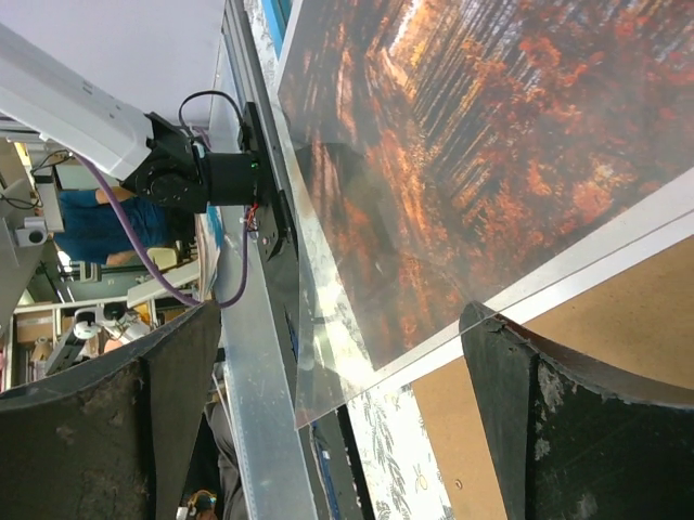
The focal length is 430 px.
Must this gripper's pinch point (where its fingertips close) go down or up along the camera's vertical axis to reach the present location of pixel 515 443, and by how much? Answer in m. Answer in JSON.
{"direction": "down", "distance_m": 0.027}

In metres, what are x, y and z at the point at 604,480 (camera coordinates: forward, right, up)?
(0.069, 0.043, -0.036)

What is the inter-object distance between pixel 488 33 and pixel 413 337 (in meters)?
0.163

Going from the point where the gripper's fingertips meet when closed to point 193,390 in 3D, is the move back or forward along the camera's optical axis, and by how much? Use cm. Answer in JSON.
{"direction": "back", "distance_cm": 2.7}

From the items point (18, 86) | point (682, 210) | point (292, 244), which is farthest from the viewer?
point (292, 244)

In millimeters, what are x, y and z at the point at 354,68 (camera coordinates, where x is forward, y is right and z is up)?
(287, 6, 131)

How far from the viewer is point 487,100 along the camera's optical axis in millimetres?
179

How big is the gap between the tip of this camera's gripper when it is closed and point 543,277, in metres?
0.083

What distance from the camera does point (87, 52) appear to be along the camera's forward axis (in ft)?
2.104

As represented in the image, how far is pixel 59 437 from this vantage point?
0.215 feet

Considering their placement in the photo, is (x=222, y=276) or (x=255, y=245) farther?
(x=222, y=276)

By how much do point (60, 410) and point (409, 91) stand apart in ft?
0.699

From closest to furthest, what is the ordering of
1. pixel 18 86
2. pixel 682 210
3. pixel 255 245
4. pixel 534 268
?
1. pixel 682 210
2. pixel 534 268
3. pixel 18 86
4. pixel 255 245

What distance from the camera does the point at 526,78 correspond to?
164 mm

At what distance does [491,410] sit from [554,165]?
0.095 metres

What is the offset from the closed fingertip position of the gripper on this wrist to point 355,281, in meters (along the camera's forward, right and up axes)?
(0.173, 0.010, 0.003)

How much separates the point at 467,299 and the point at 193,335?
135 mm

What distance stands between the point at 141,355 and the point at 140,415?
13 millimetres

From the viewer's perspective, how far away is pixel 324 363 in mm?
392

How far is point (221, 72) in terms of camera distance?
2.258 feet

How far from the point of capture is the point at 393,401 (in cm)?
28.9

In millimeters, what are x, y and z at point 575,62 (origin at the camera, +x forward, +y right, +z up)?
(146, 80, 69)

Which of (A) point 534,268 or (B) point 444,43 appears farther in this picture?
(B) point 444,43

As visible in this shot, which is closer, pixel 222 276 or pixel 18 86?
pixel 18 86

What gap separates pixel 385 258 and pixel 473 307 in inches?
5.51

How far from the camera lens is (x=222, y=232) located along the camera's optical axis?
76.3cm

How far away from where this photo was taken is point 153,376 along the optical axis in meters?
0.097
